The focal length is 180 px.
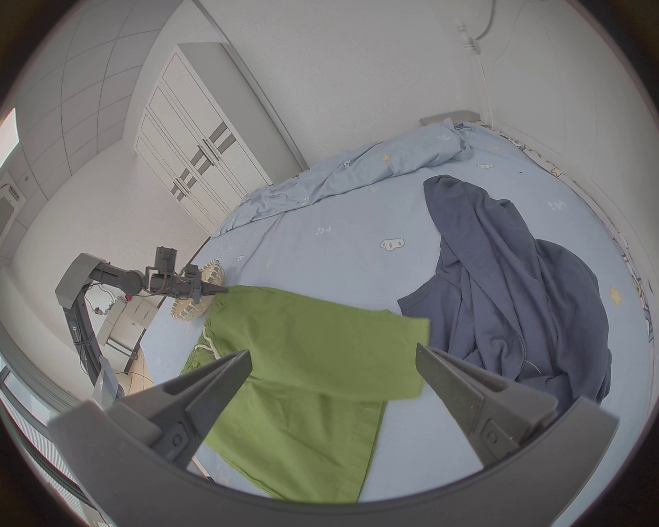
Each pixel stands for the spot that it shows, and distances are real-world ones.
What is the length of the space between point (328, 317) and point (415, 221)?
0.947 ft

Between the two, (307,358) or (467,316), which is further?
(307,358)

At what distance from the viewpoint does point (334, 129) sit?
1332 mm

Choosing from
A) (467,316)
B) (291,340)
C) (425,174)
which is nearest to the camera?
(467,316)

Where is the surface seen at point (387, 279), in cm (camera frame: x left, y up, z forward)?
(-10.8, -2.7, 31.8)

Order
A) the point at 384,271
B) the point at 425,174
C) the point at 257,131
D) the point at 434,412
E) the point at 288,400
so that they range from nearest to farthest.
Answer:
the point at 434,412 < the point at 288,400 < the point at 384,271 < the point at 425,174 < the point at 257,131

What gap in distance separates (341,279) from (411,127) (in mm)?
1495

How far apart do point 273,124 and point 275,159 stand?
1.317 feet

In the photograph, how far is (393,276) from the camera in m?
0.32

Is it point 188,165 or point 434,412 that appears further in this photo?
point 188,165

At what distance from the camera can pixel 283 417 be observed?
0.703 ft

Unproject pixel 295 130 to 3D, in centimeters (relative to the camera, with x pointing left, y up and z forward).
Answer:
(31.9, 125.2, 140.9)

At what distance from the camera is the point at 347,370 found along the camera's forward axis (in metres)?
0.23

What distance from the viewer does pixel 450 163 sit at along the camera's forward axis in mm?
477

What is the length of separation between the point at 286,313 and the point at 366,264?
0.19 m

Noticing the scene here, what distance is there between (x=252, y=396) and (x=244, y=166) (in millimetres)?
1564

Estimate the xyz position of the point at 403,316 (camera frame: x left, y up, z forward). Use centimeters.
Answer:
(-11.1, -7.8, 24.9)

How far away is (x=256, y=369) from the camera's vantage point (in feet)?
0.87

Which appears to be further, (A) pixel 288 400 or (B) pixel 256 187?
(B) pixel 256 187

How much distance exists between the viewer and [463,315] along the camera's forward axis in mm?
201

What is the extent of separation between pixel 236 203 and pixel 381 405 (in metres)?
1.93

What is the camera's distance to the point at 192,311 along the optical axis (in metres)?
0.46

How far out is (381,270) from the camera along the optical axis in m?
0.34
